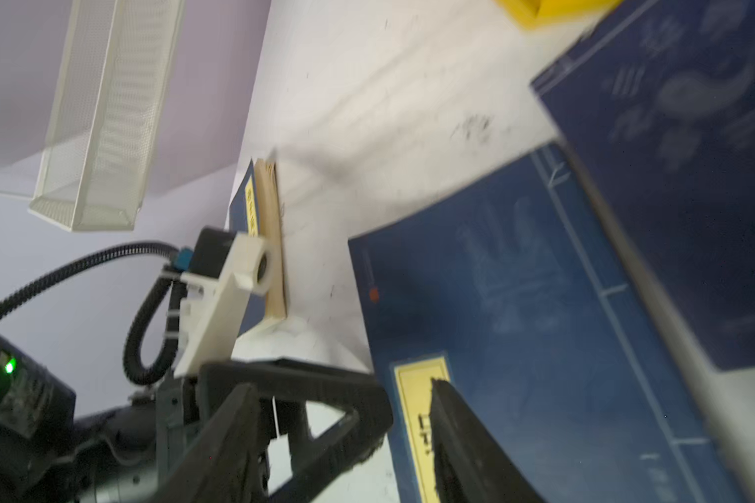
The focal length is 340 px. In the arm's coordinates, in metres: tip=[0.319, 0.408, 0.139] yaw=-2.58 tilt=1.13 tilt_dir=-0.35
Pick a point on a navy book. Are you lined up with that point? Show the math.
Navy book: at (680, 98)
Where the gripper would land if lowered vertically: (518, 370)
Gap right in the picture ≈ 0.079 m
Gap up in the picture ≈ 0.091 m
Picture right, in the arm's axes = (cos(yaw), sin(yaw)) = (cos(-2.58), sin(-2.58)) = (-0.846, -0.533)
Picture up, in the arm's axes = (-sin(yaw), cos(yaw)) = (0.533, -0.846)
Move = gap right · picture right + gap up · picture up = 0.079 · (-0.846, -0.533) + 0.091 · (0.533, -0.846) = (-0.018, -0.119) m
Goal = tip + move = (0.319, 0.408) + (-0.018, -0.119) = (0.301, 0.289) m
Distance to move = √((-0.018)² + (-0.119)²) = 0.120 m
Lined up (within 0.02 m)? 0.120 ≥ 0.02, so no
